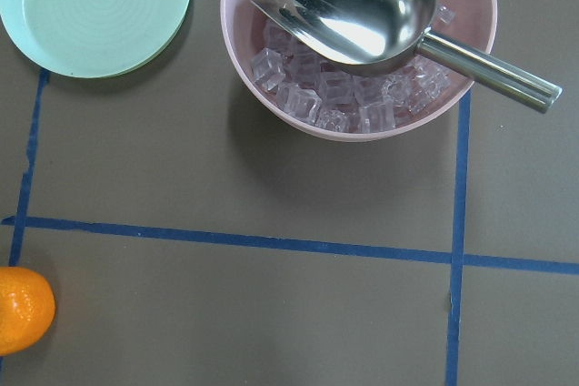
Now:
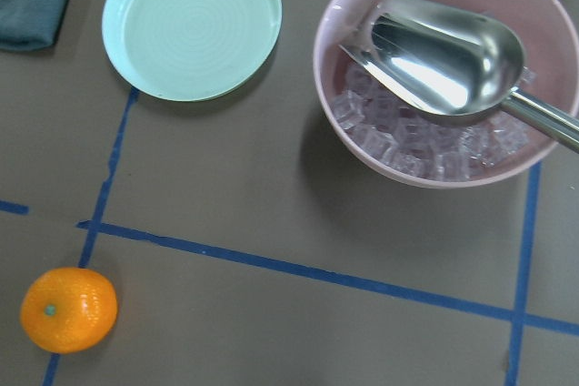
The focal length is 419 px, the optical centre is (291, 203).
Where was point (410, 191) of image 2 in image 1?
[343, 147]
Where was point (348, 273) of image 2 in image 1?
[289, 237]
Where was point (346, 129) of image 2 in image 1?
[269, 90]
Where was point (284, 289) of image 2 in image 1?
[227, 261]
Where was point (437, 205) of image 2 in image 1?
[371, 158]
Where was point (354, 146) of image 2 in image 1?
[274, 108]
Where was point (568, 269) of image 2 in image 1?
[501, 206]
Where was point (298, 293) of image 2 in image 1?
[241, 263]
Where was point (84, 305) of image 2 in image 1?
[15, 304]
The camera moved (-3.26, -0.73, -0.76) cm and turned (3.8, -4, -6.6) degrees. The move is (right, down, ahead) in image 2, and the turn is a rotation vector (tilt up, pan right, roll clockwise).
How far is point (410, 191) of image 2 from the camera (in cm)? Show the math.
Same point in image 1: (343, 147)
Lens distortion: small
Corrected for the turn = (343, 147) rotated by (-3.8, 4, 6.6) degrees = (377, 183)
Parallax in x = 377 - 410 = -33 px
Pixels from centre = 377 - 291 = 86 px
Depth = (focal length × move right - pixels from centre × move ahead) / parallax = (419 × (-3.26) - 86 × (-0.76)) / (-33) = (-1365.94 - (-65.36)) / (-33) = -1300.58 / (-33) = 39.4 cm
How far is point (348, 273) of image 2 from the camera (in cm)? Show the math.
Same point in image 1: (289, 237)
Lens distortion: small
Corrected for the turn = (289, 237) rotated by (-3.8, 4, 6.6) degrees = (313, 266)
Parallax in x = 313 - 348 = -35 px
Pixels from centre = 313 - 291 = 22 px
Depth = (focal length × move right - pixels from centre × move ahead) / parallax = (419 × (-3.26) - 22 × (-0.76)) / (-35) = (-1365.94 - (-16.72)) / (-35) = -1349.22 / (-35) = 38.5 cm
